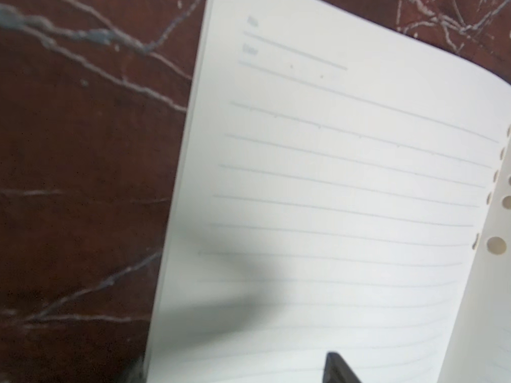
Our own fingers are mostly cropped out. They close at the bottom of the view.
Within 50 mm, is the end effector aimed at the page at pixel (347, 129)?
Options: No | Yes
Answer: No
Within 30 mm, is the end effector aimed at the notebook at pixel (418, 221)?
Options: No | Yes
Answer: No
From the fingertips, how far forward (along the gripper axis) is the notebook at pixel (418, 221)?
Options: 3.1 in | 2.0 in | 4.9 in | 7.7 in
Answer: 2.0 in
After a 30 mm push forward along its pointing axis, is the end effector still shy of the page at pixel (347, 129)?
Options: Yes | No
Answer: Yes
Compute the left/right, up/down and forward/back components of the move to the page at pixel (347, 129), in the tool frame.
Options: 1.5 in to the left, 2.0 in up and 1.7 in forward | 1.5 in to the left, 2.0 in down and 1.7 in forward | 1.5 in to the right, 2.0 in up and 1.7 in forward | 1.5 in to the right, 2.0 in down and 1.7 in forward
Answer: 1.5 in to the right, 2.0 in up and 1.7 in forward
